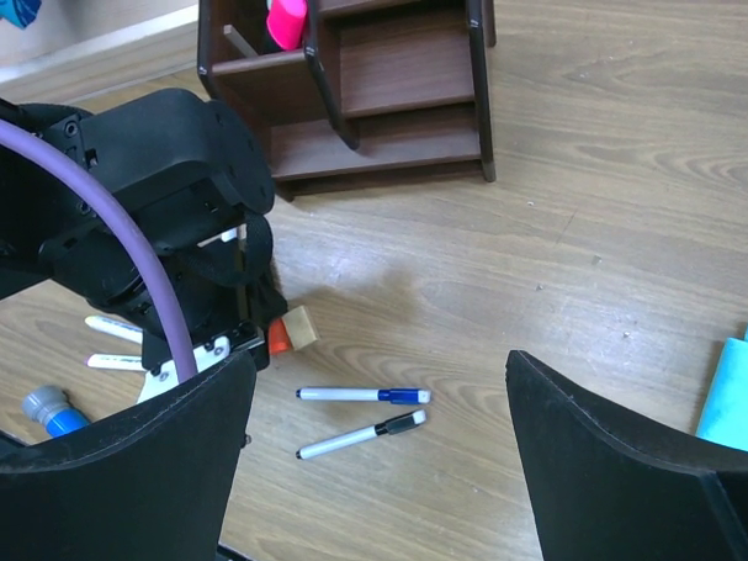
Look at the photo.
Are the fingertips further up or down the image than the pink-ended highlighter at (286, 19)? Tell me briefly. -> The fingertips are further down in the image.
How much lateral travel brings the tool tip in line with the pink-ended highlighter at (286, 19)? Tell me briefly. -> Approximately 5.9 centimetres to the left.
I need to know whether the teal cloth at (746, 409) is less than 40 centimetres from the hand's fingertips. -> yes
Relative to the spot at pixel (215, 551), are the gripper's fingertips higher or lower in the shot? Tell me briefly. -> The gripper's fingertips are higher in the shot.
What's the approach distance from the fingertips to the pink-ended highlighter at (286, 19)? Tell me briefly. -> About 23.4 centimetres, forward only.
